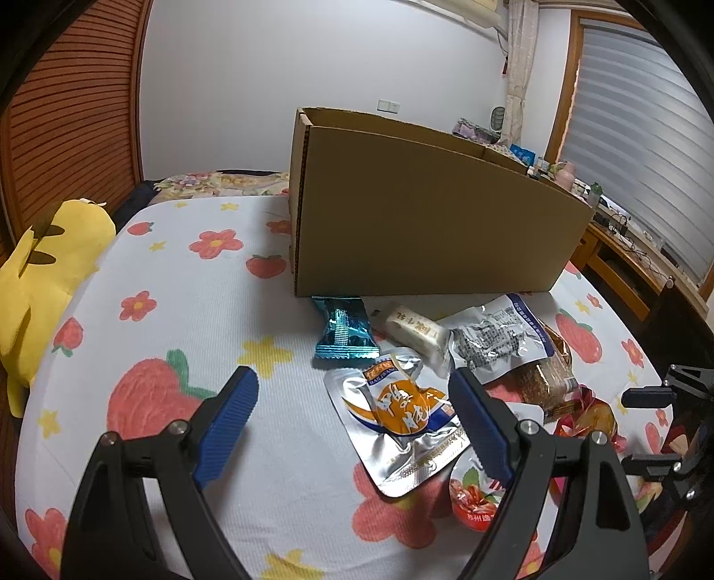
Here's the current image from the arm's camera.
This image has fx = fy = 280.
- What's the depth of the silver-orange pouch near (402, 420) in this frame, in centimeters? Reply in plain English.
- It's about 12.9 cm away.
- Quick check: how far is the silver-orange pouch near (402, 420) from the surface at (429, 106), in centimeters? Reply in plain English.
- Best guess: 234.2 cm.
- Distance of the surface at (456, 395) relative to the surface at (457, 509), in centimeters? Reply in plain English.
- Roughly 6.0 cm.
